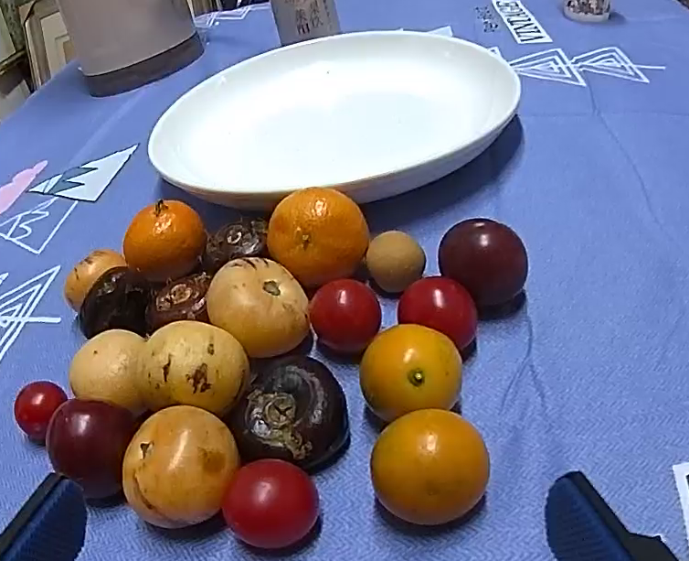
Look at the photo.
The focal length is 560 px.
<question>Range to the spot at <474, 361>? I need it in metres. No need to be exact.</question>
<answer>Around 0.22 m.</answer>
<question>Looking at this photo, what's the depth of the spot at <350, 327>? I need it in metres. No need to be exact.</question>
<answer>0.22 m.</answer>
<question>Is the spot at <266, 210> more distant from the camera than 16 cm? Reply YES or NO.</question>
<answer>YES</answer>
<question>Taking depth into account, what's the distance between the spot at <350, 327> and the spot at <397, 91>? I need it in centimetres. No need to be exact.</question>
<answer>Roughly 26 cm in a straight line.</answer>
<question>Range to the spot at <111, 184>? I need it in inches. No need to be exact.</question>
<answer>Somewhere near 16 in.</answer>
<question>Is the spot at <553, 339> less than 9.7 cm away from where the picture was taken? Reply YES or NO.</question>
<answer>NO</answer>
